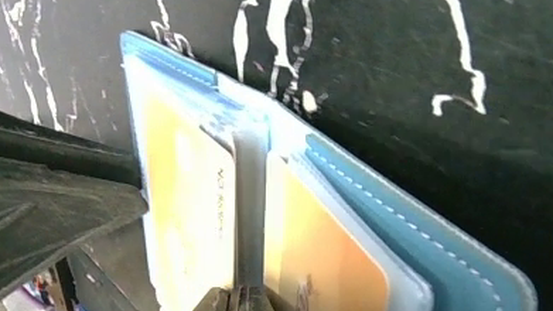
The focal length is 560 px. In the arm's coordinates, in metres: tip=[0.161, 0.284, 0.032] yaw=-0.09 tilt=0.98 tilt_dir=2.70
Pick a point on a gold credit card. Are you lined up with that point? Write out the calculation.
Gold credit card: pixel (190, 170)
Where the gripper would land if it went straight down: (287, 269)
Gap right in the image ≈ -0.026 m
Gap up in the image ≈ 0.025 m
Image right, in the arm's axes = (cos(yaw), sin(yaw)) = (cos(-0.09), sin(-0.09)) = (0.996, -0.090)
Image up, in the arm's axes = (-sin(yaw), cos(yaw)) = (0.090, 0.996)
Move = gap right × image right + gap up × image up = -0.026 × (0.996, -0.090) + 0.025 × (0.090, 0.996) = (-0.024, 0.027) m
Target = tip + move = (0.161, 0.284) + (-0.024, 0.027) = (0.137, 0.311) m
Length of the move = √((-0.024)² + 0.027²) = 0.036 m
Lined up (within 0.02 m)? 0.036 ≥ 0.02, so no
